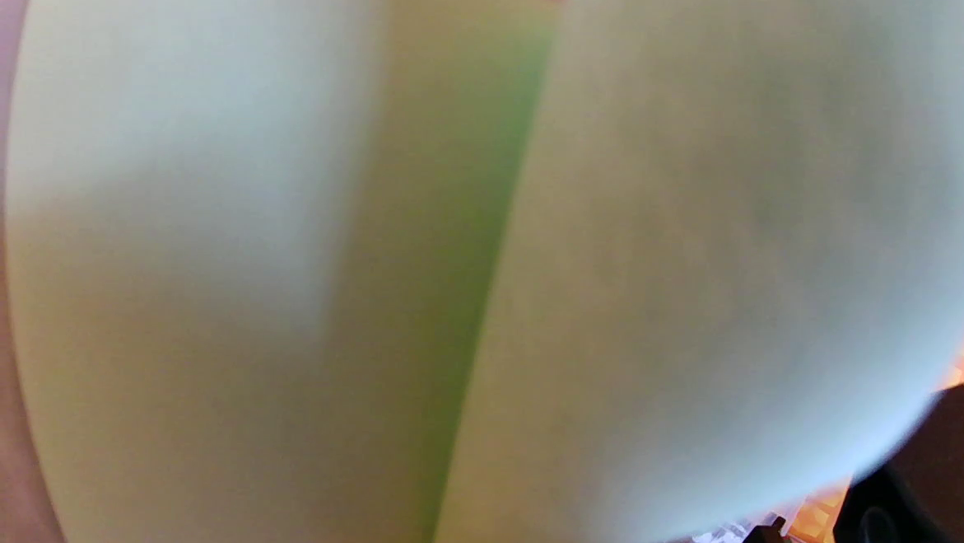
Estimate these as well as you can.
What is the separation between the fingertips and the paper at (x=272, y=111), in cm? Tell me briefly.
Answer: The paper at (x=272, y=111) is located 8.1 cm from the end effector's fingertips.
